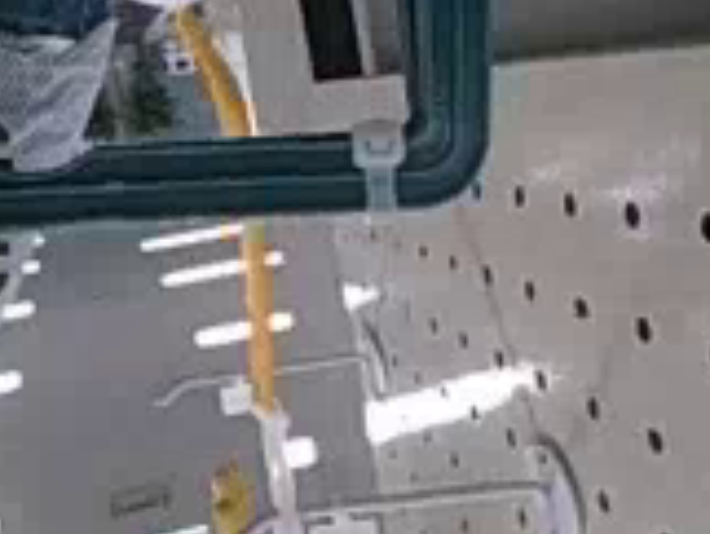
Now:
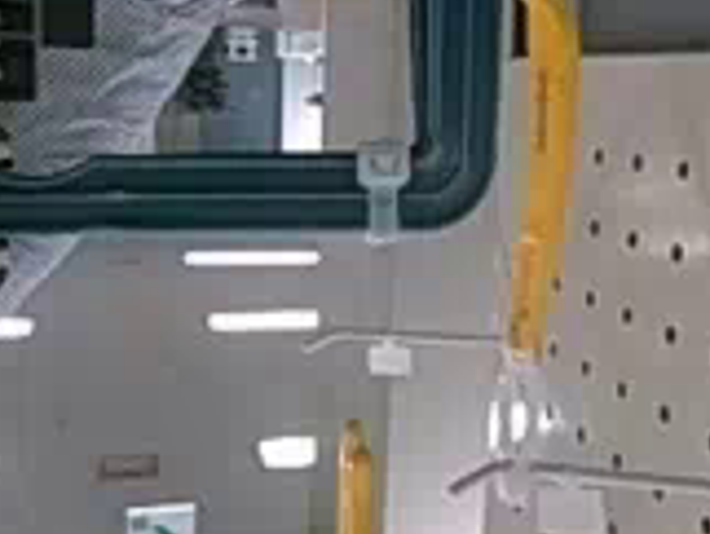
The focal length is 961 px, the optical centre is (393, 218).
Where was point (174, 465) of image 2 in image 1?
[181, 490]
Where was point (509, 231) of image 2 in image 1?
[349, 255]
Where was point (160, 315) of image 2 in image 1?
[142, 345]
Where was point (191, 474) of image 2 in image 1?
[200, 495]
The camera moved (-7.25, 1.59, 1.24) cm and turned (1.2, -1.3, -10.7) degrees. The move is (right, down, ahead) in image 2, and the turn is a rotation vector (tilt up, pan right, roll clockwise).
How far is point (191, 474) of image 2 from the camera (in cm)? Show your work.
In image 1: (200, 495)
Lens distortion: small
Corrected for the turn = (200, 495) rotated by (-1.2, 1.3, 10.7) degrees = (172, 477)
Disparity in x = 172 − 191 = -19 px
Pixels from centre = 172 − 393 = -221 px
Depth = (focal length × move right − pixels from centre × move ahead) / disparity = (961 × (-7.25) − (-221) × 1.24) / (-19) = (-6967.25 − (-274.04)) / (-19) = -6693.21 / (-19) = 352.3 cm
